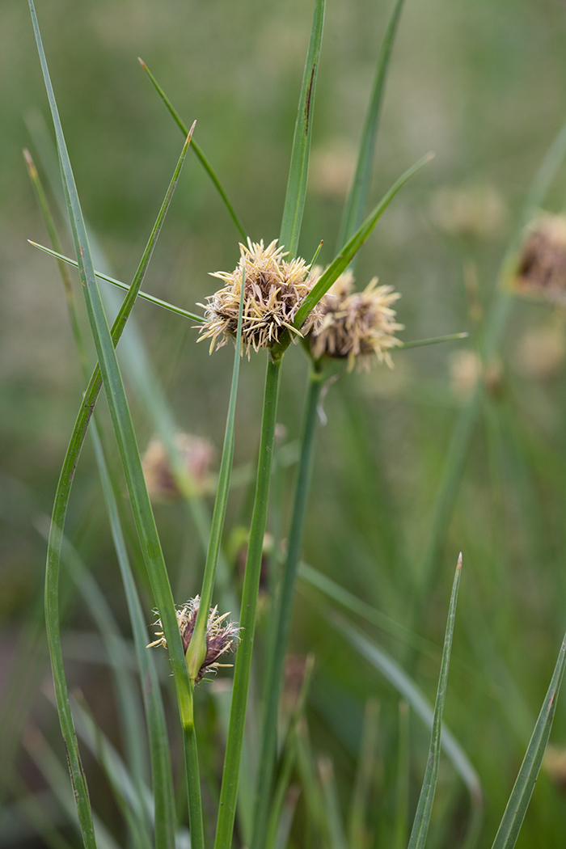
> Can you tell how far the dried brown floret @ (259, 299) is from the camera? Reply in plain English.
Seen from the camera, the dried brown floret @ (259, 299) lies at a depth of 19.3 centimetres.
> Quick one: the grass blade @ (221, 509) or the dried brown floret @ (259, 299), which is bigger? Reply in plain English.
Physically, out of the dried brown floret @ (259, 299) and the grass blade @ (221, 509), the larger is the grass blade.
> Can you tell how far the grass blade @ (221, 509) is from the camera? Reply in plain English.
The camera is separated from the grass blade @ (221, 509) by 18.2 centimetres.
